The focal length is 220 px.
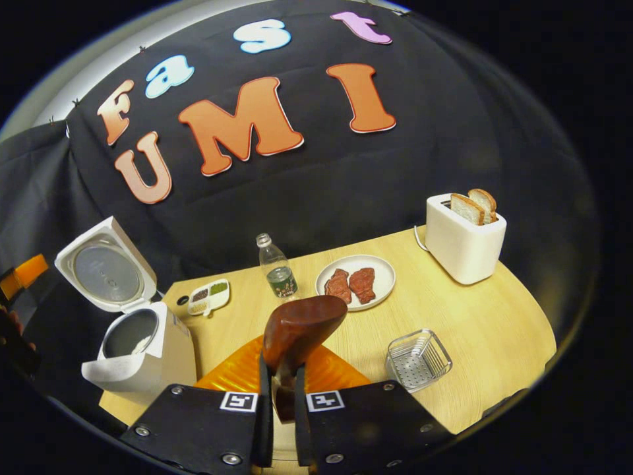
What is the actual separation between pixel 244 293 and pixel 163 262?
0.59m

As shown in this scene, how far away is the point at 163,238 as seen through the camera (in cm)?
76.1

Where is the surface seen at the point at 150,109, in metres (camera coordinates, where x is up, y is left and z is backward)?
(0.568, 0.583, -0.463)

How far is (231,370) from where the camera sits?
0.269ft

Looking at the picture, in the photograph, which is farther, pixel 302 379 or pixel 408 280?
pixel 408 280

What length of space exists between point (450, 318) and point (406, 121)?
664 millimetres

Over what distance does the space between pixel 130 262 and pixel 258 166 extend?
49.7 centimetres

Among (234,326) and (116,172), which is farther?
(116,172)

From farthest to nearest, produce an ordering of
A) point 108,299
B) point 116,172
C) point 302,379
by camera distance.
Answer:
1. point 116,172
2. point 108,299
3. point 302,379

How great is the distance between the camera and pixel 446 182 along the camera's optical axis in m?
0.67

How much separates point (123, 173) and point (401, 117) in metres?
1.11

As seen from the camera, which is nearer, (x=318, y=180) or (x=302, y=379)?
(x=302, y=379)

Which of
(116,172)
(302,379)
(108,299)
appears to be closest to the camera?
(302,379)

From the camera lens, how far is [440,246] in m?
0.48

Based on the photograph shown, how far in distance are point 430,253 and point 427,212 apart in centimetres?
13.3

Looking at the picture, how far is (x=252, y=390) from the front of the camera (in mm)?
68

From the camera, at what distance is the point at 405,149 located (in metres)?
0.62

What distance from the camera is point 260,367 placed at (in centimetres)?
8.9

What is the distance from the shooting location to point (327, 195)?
69.9 cm

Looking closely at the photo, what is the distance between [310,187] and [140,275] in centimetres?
57.6

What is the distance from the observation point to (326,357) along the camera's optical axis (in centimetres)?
10.5

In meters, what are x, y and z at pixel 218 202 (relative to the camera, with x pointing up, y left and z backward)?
(0.143, 0.344, -0.689)

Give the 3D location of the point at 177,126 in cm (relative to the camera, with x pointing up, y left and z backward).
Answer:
(45.3, 46.0, -52.3)
